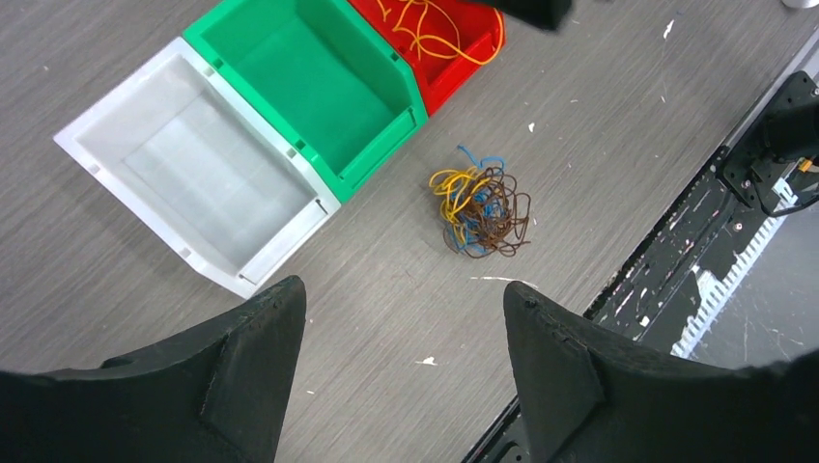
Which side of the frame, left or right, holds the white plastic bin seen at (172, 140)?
Left.

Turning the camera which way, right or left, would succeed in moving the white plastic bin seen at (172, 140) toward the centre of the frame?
Left.

